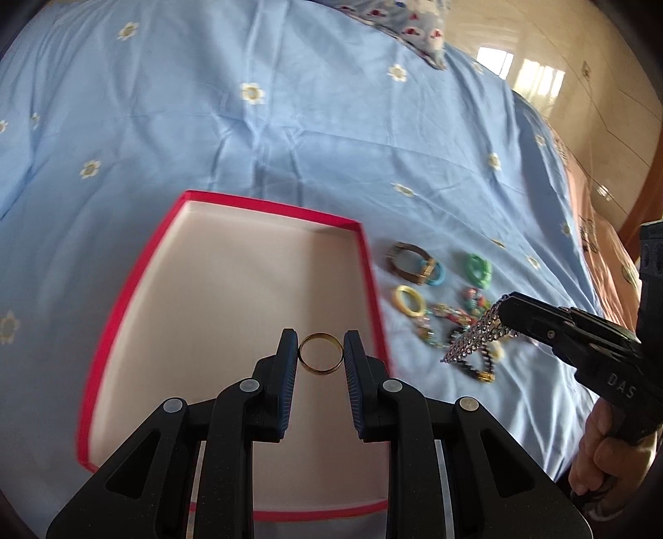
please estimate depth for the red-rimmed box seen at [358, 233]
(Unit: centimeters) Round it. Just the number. 30
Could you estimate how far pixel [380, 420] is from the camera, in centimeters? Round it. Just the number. 7
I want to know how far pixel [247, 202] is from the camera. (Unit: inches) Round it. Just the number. 11
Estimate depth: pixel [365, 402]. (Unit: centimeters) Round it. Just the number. 7
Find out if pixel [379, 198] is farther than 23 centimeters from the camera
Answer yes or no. yes
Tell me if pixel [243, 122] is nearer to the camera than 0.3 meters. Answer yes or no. no
